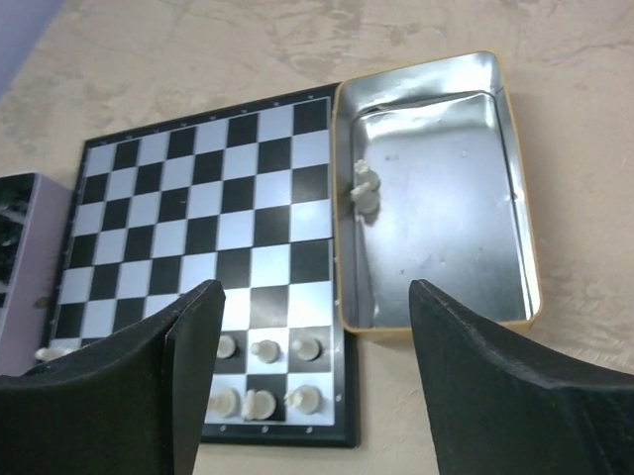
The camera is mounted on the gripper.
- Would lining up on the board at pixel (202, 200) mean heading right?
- nope
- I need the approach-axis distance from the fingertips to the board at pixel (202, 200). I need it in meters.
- 0.177m
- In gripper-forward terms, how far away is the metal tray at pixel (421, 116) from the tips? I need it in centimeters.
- 21.2cm
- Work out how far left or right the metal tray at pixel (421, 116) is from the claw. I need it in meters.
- 0.083m to the right
